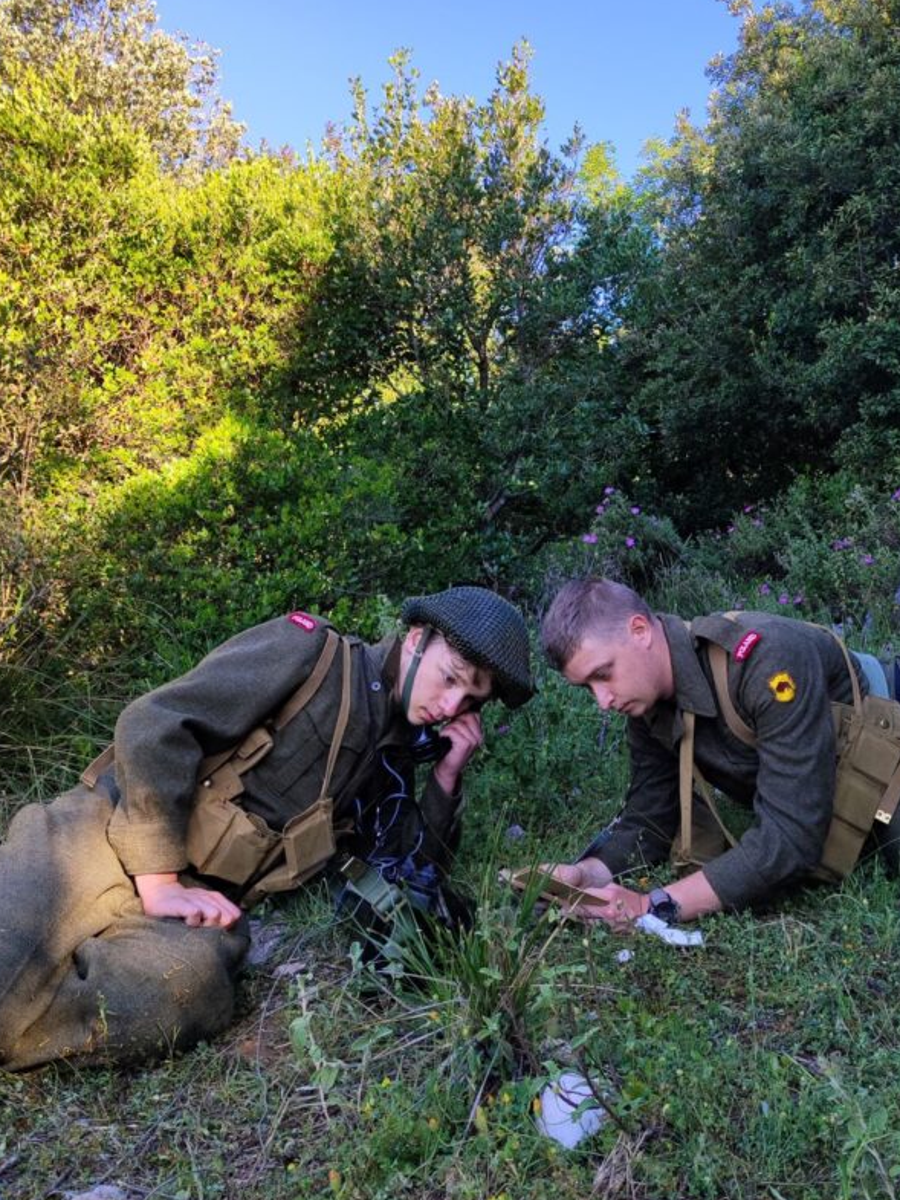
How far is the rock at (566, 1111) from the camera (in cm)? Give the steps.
Edges: (552, 1078), (590, 1139)
Actual size ≈ 14.1 cm
Size in the image = √((590 − 552)² + (1139 − 1078)²) = 72 px
Focal length ≈ 970 px
Distance from the camera = focal length × actual size ÷ size in the image = 970 × 14.1 ÷ 72 = 190.0 cm
